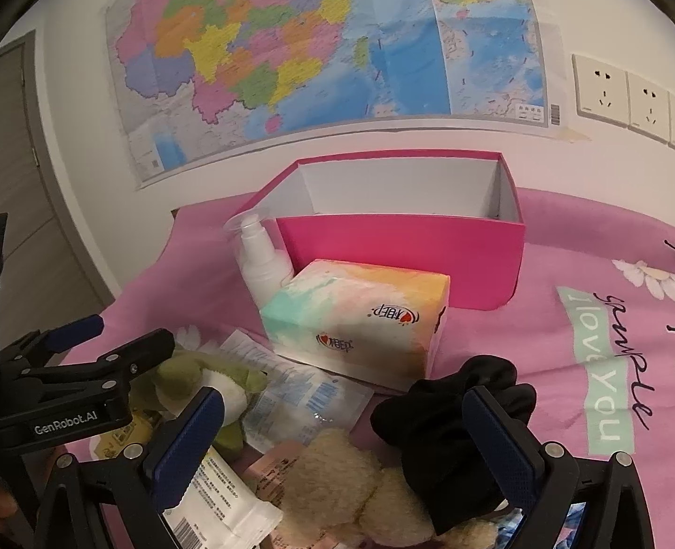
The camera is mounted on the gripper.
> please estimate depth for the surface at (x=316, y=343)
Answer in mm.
roughly 198 mm
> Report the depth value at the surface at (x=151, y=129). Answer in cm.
roughly 52.2 cm
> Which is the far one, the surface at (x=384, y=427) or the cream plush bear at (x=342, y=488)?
the surface at (x=384, y=427)
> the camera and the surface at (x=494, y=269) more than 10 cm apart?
yep
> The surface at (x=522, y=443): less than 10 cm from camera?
yep
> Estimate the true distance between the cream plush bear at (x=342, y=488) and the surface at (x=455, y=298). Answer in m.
roughly 0.186 m
